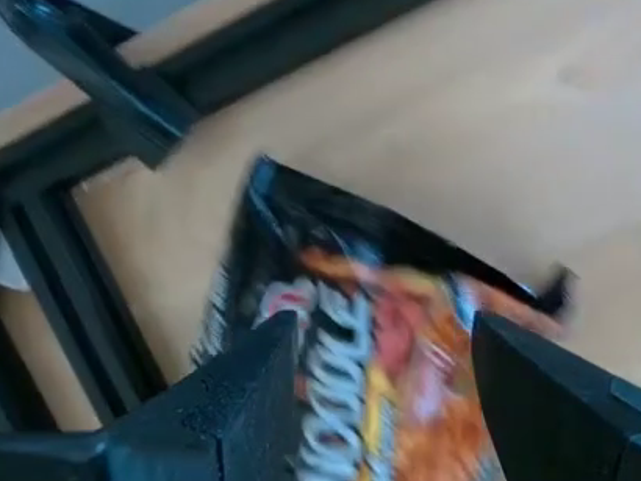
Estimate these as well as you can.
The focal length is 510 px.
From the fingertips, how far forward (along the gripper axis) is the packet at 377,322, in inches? 1.5 in.
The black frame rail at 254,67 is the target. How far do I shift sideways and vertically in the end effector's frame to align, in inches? Left by 1.5 in; up by 2.1 in.
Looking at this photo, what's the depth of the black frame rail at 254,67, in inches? 6.7 in.
